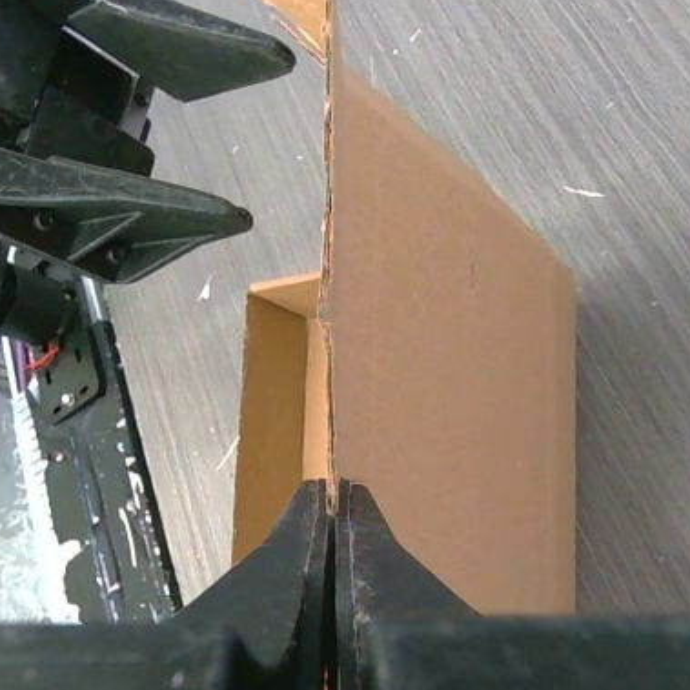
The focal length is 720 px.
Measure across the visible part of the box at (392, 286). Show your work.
Physical span ≈ 18.0 cm
Edges: (251, 289), (573, 284)
Span in the image = √((573 − 251)² + (289 − 284)²) = 322 px
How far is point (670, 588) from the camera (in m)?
0.366
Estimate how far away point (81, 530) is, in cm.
58.9
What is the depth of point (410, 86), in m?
0.505
